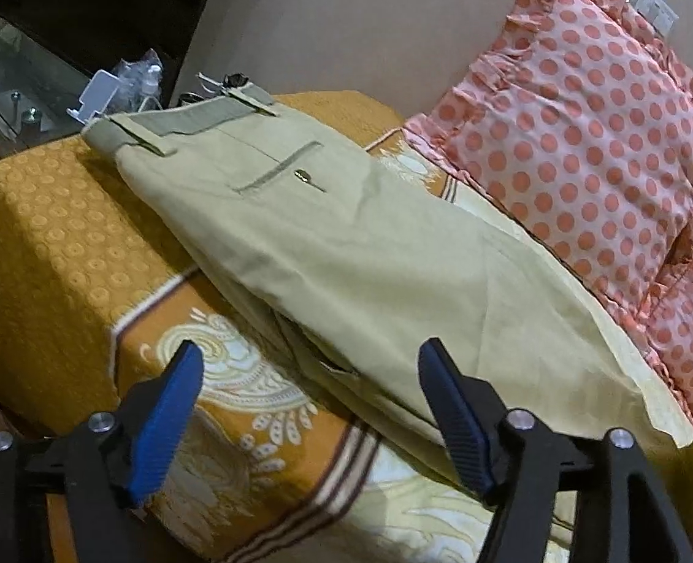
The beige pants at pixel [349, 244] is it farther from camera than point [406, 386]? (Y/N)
Y

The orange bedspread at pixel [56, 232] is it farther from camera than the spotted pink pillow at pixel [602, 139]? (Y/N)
N

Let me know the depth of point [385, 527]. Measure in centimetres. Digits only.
11.8

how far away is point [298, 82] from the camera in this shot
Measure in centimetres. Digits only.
63.6

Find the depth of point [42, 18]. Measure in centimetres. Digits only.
49.2

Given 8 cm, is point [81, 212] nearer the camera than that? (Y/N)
N

